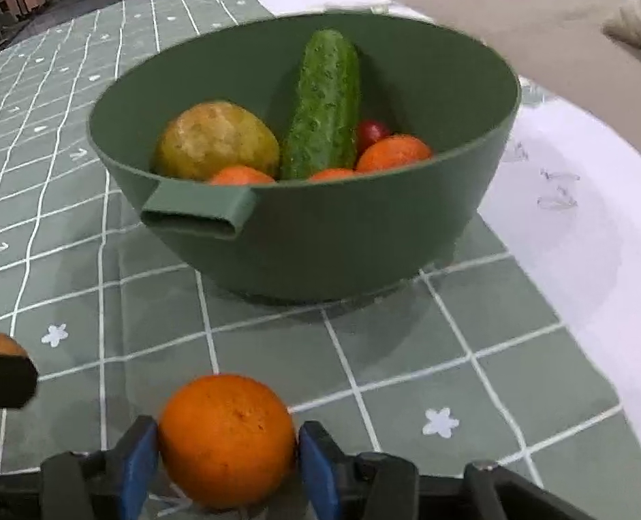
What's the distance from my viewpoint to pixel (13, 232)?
0.285 meters
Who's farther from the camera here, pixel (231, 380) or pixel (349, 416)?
pixel (349, 416)
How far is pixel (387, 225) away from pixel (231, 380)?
0.070 meters
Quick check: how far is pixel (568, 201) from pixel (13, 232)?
0.336 meters
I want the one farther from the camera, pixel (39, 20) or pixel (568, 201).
pixel (39, 20)
